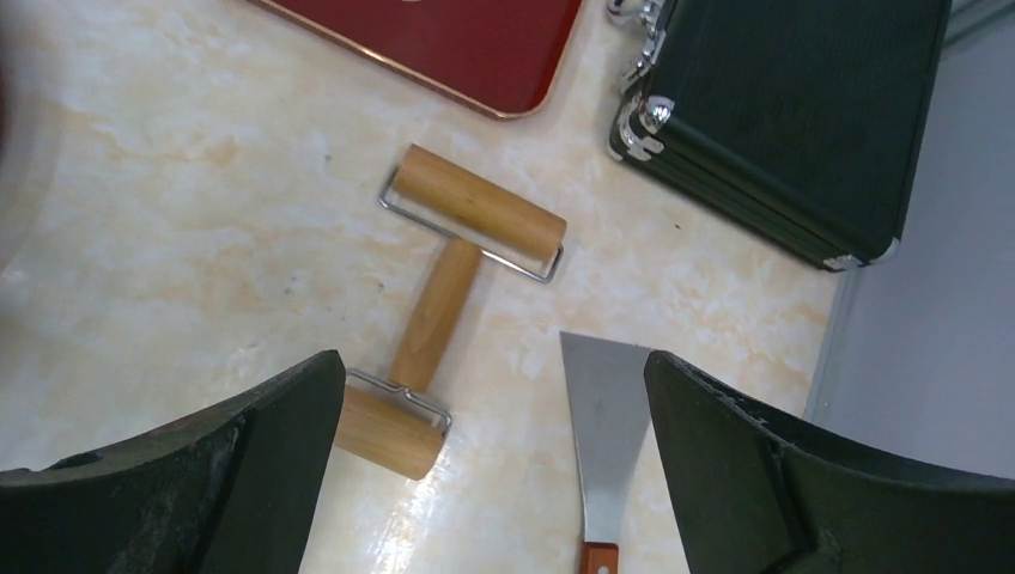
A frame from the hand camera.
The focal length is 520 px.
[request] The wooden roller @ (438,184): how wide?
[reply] 28 mm
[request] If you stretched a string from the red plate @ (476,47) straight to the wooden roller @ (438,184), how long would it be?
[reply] 115 mm
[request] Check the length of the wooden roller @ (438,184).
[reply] 105 mm
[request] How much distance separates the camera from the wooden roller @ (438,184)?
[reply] 300 mm
